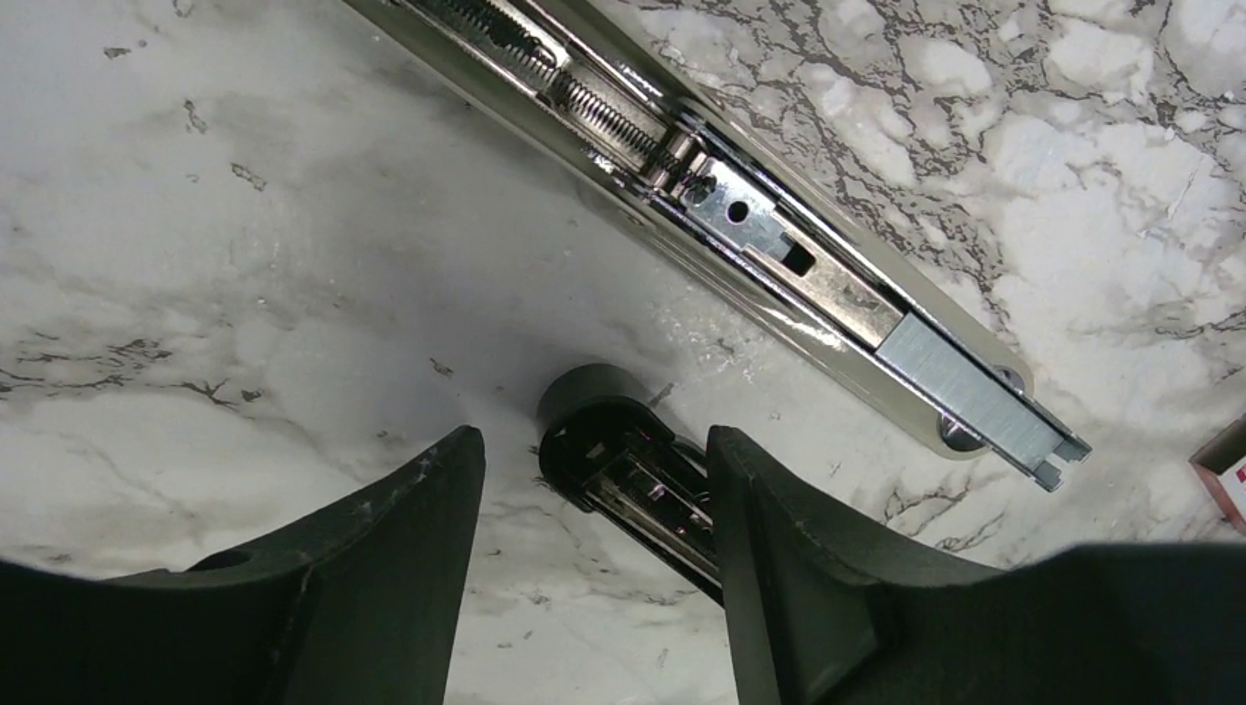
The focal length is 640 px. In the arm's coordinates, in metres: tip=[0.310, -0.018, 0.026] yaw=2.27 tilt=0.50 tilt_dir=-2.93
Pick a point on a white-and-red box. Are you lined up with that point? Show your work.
White-and-red box: pixel (1217, 461)
Spot straight below the gripper: (597, 440)
Error right in the picture ≈ 0.232 m
Error up in the picture ≈ -0.050 m
Picture right, in the arm's axes = (cos(yaw), sin(yaw)) = (cos(2.27), sin(2.27)) = (-0.644, 0.765)
Picture up, in the arm's axes = (-sin(yaw), cos(yaw)) = (-0.765, -0.644)
Move = error right × picture right + error up × picture up = 0.232 × (-0.644, 0.765) + (-0.050) × (-0.765, -0.644) = (-0.111, 0.210) m
Goal = tip + move = (0.310, -0.018) + (-0.111, 0.210) = (0.199, 0.192) m
Length of the move = √((-0.111)² + 0.210²) = 0.238 m
Lined up (within 0.02 m)? 0.238 ≥ 0.02, so no
